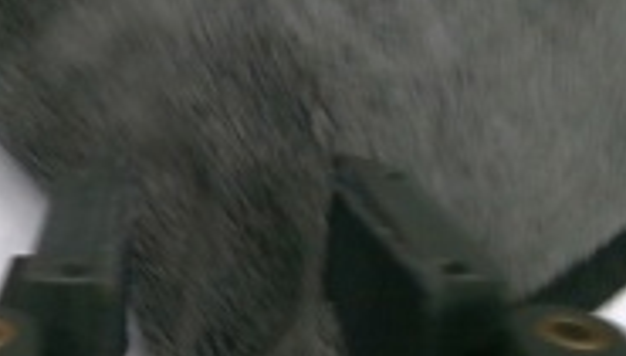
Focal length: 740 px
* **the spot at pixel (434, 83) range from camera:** 6.2 in
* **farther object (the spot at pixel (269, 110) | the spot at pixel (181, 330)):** the spot at pixel (269, 110)
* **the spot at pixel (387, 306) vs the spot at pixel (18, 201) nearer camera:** the spot at pixel (387, 306)
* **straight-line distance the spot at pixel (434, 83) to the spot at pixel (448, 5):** 1.0 in
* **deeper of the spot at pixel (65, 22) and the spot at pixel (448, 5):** the spot at pixel (448, 5)
